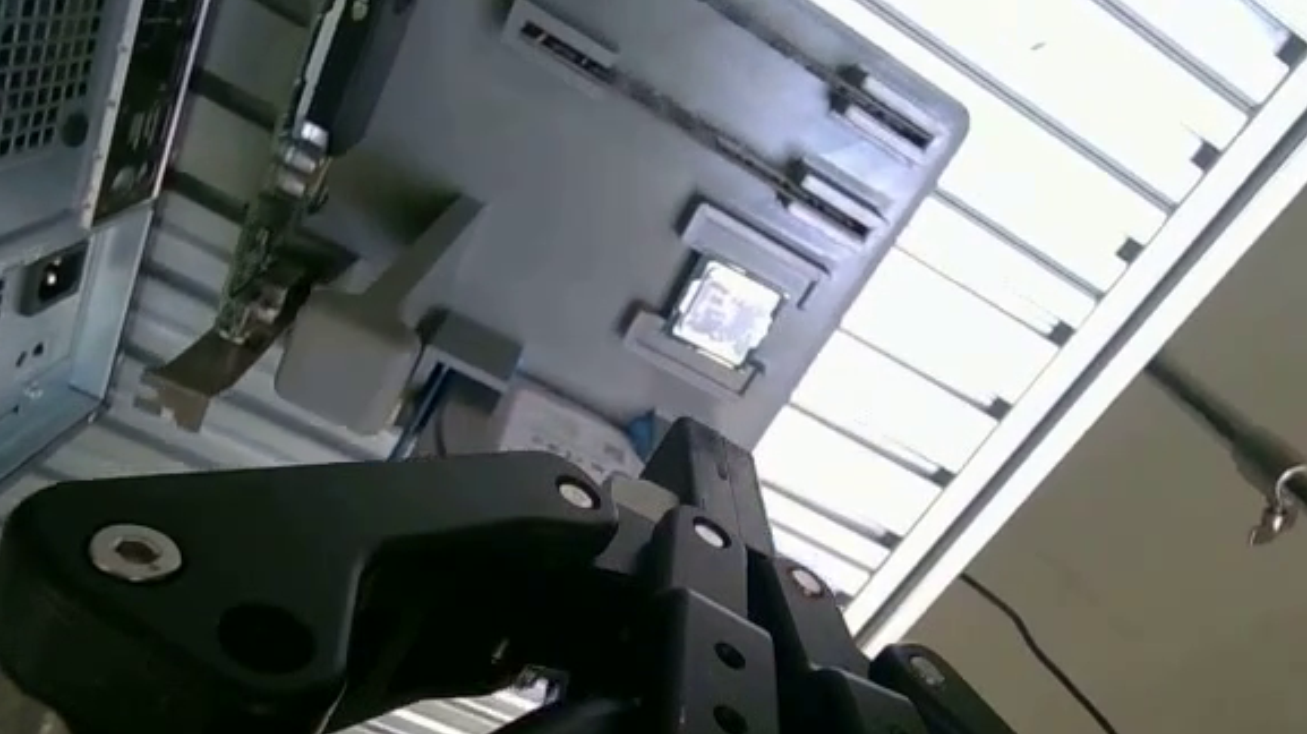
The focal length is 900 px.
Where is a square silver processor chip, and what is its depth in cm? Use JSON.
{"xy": [725, 306], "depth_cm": 34.2}
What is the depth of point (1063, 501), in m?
1.36
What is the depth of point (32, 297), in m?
0.31
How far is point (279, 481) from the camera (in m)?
0.09
